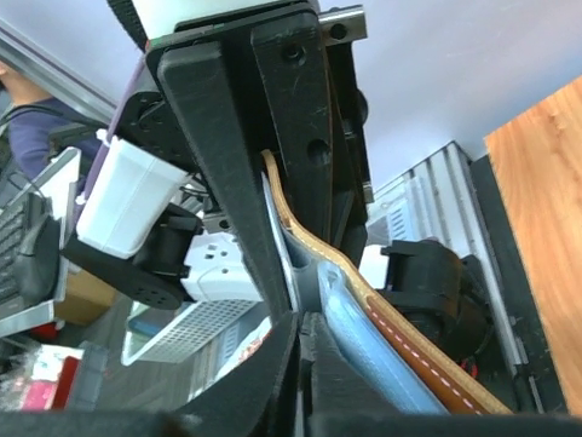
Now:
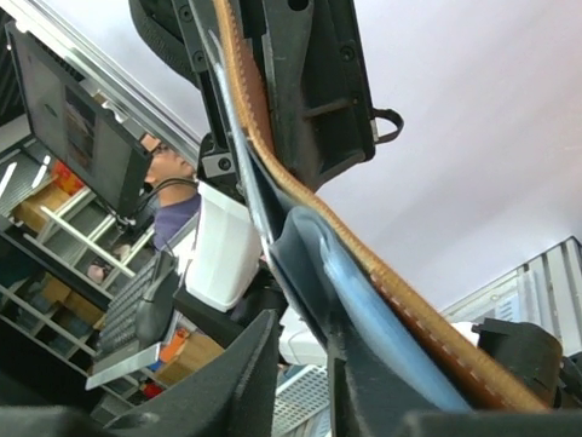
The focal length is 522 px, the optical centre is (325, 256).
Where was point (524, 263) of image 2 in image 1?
[410, 169]
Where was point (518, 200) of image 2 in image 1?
[403, 109]
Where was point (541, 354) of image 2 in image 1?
[445, 270]
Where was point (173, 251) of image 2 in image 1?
[42, 190]
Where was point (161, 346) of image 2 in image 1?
[54, 304]
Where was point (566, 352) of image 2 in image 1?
[456, 255]
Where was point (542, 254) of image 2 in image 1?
[426, 160]
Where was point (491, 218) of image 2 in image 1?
[378, 128]
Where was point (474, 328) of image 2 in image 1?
[382, 251]
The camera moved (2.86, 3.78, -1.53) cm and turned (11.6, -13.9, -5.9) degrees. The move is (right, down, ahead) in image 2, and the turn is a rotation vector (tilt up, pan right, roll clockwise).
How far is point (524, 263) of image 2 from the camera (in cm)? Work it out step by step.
In image 1: (410, 169)
Lens distortion: small
With the camera's turn undone = (410, 169) rotated by (-11.6, 13.9, 5.9) degrees = (550, 290)
Shift in y = 290 - 263 = 27 px
Pixels from centre = 290 - 256 = 34 px
Depth = (focal length * move down - pixels from centre * move ahead) / shift = (522 * 3.78 - 34 * (-1.53)) / 27 = (1973.16 - (-52.02)) / 27 = 2025.18 / 27 = 75.0 cm
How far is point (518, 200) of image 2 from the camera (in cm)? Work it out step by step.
In image 1: (403, 109)
Lens distortion: small
With the camera's turn undone = (403, 109) rotated by (-11.6, 13.9, 5.9) degrees = (545, 228)
Shift in y = 228 - 200 = 28 px
Pixels from centre = 228 - 256 = -28 px
Depth = (focal length * move down - pixels from centre * move ahead) / shift = (522 * 3.78 - (-28) * (-1.53)) / 28 = (1973.16 - 42.84) / 28 = 1930.32 / 28 = 68.9 cm
